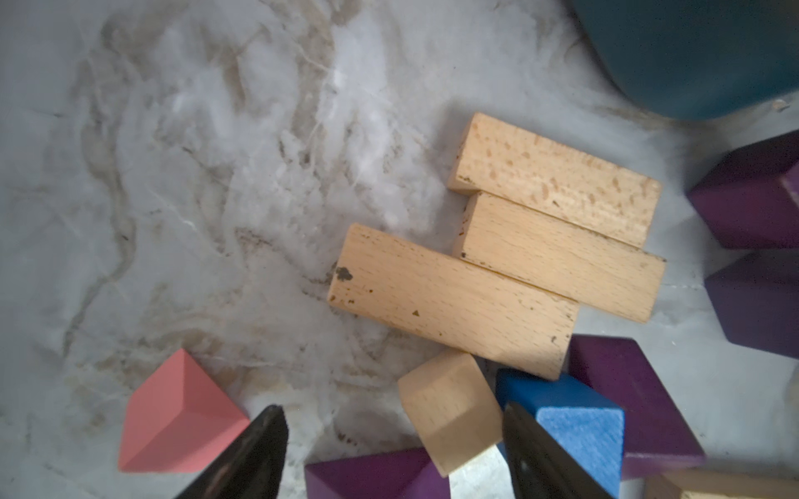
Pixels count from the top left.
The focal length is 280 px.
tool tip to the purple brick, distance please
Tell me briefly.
Roughly 0.024 metres.
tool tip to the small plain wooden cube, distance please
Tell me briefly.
Roughly 0.019 metres.
